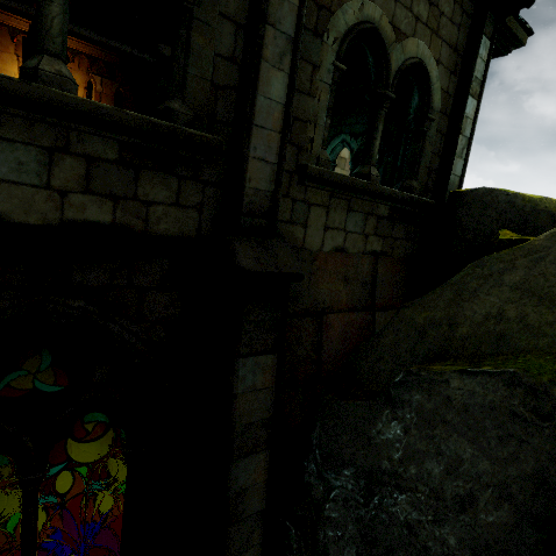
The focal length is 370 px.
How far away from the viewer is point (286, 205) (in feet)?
14.3

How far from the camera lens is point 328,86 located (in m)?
4.36

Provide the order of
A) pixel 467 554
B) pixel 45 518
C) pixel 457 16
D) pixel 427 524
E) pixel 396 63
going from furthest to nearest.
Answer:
pixel 45 518 → pixel 457 16 → pixel 396 63 → pixel 427 524 → pixel 467 554

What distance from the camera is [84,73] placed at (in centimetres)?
1296

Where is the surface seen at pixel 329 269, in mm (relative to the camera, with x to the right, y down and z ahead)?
(705, -112, 5026)

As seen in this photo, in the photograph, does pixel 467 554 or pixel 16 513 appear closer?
pixel 467 554

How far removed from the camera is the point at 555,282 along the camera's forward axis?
3.68 meters

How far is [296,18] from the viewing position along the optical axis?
12.3 feet

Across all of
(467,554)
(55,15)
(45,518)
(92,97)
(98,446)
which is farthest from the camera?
(92,97)

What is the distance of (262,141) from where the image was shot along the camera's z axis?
381cm

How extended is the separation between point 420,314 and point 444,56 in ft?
12.9

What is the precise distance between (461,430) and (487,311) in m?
1.39

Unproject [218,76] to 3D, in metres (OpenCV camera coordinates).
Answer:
(-0.56, -1.88, 3.53)

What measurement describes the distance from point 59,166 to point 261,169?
1.80 m

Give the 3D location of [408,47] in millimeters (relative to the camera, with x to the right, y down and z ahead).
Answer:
(1763, -3095, 5039)

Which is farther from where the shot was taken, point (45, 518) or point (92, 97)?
point (92, 97)

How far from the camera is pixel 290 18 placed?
3.70m

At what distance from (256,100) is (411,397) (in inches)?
132

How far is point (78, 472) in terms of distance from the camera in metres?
7.49

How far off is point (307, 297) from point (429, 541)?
2.81 meters

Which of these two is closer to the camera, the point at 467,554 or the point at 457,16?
the point at 467,554

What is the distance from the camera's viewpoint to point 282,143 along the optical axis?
3.93 meters

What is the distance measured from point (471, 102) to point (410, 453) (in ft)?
17.9
